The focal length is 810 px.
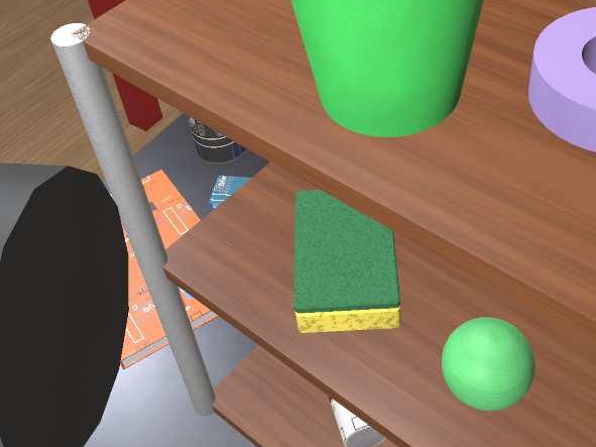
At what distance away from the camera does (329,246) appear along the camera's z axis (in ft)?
1.507

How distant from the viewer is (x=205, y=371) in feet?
1.943

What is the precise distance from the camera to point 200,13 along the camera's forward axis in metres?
0.377

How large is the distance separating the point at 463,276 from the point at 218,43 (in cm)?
20.2

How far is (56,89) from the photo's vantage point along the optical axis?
233.5cm

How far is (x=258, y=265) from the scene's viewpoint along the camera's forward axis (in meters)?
0.489

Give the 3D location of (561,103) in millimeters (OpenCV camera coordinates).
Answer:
(94, -43, 288)

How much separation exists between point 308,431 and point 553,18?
1.184ft

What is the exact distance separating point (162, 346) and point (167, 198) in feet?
0.521

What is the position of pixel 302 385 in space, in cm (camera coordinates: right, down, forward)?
(0.3, 12.3, 62.2)

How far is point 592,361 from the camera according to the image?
1.387ft

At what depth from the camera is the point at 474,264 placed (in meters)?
0.269

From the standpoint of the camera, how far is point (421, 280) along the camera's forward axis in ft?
1.539

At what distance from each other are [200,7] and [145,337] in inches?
13.89
